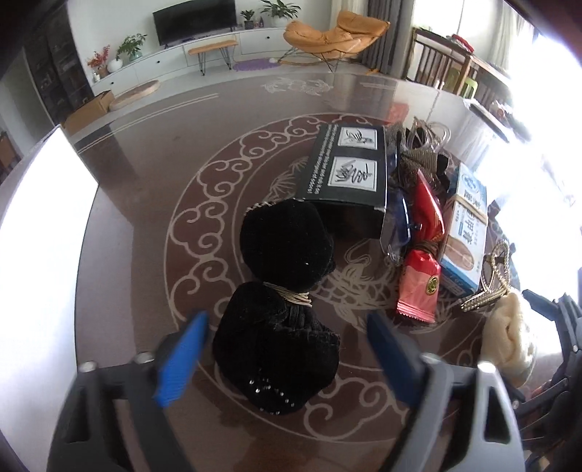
**Question:** what is distance of pixel column 196, row 398 to the camera
Use millimetres. Leave out the unit.
**Answer:** 112

**Question:** Tell me how far into the scene pixel column 217, row 342 sits, measured from the camera. Use millimetres. Leave out the unit.
**Answer:** 105

**Question:** Tell which is farther away: pixel column 172, row 98 or pixel column 356, row 185.
**Answer:** pixel column 172, row 98

